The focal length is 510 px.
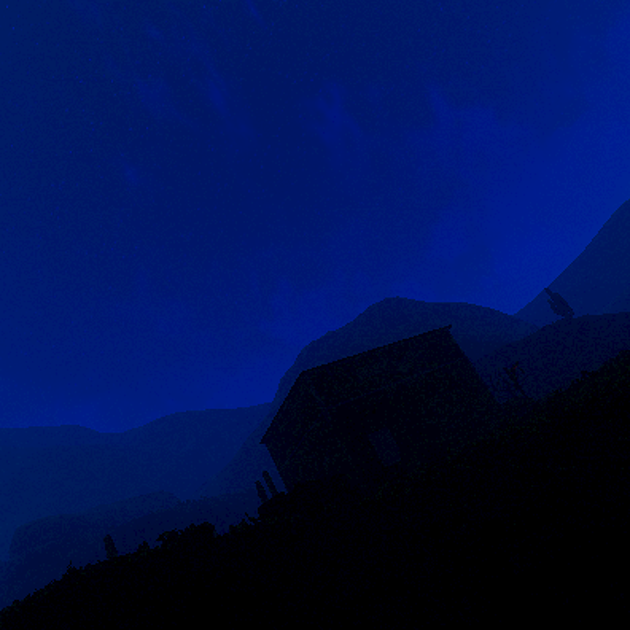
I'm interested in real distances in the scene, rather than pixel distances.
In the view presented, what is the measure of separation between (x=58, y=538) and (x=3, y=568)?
1006 cm

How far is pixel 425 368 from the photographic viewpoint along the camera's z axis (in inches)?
1091

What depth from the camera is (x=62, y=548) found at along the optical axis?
52.7 metres

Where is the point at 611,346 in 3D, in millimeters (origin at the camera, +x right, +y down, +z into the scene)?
(25608, 2735, 41424)

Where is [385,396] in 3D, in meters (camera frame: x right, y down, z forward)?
(3.70, 4.20, 25.75)

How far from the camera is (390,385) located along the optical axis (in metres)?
26.3

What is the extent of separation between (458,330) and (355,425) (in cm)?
4074

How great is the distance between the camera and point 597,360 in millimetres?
40330

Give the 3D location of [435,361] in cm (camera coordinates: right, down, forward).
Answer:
(687, 268, 2824)

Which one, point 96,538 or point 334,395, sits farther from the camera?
point 96,538

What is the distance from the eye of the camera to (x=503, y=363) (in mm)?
44527

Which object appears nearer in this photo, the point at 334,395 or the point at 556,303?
the point at 334,395

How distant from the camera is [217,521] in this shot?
50.1 metres

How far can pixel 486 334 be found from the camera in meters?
60.2

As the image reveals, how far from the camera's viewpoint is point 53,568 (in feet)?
161

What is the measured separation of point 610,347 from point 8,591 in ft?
187

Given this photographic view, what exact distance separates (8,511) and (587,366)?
8716cm

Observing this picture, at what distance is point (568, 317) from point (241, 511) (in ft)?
125

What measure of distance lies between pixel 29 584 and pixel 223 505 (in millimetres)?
17187

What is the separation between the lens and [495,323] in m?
67.1
